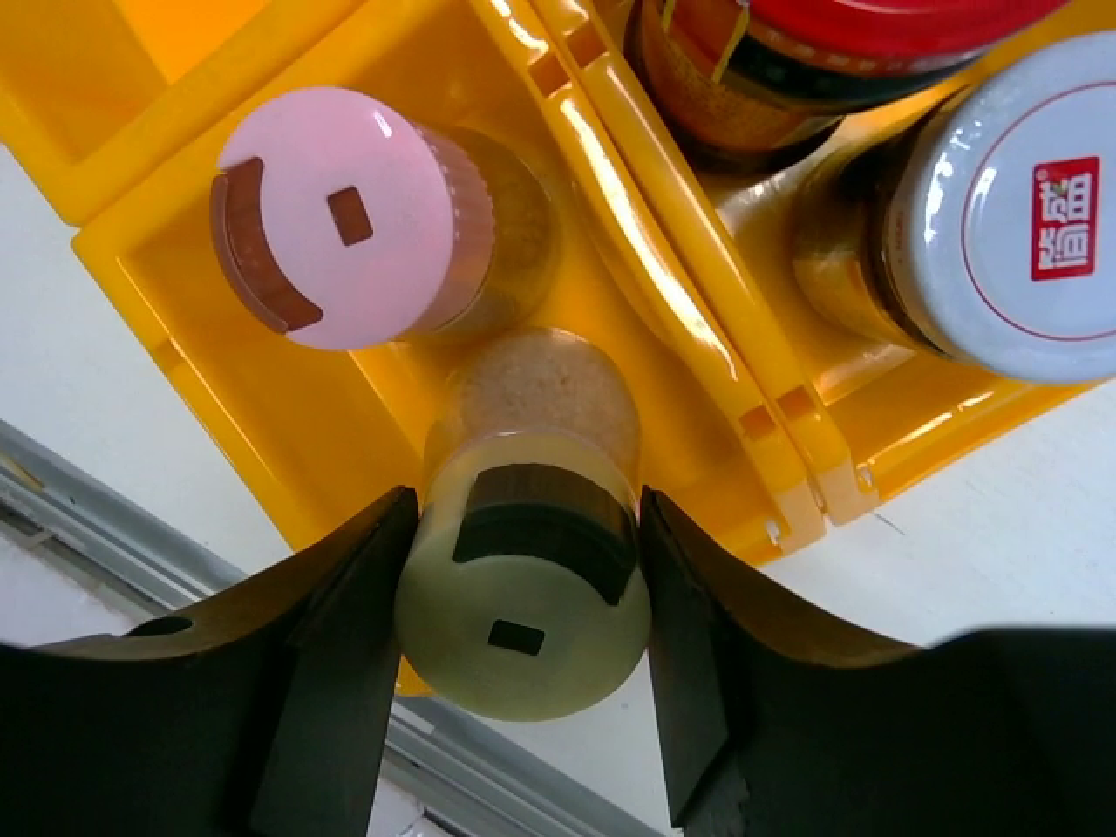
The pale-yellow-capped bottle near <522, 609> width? roughly 3.8 cm
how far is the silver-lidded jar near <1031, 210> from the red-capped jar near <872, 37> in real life The distance is about 6.0 cm.
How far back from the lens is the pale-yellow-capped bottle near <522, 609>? It's 11.2 cm away.
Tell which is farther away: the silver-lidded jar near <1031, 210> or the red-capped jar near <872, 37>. My answer is the silver-lidded jar.
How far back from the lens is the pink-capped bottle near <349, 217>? The depth is 12.3 cm.
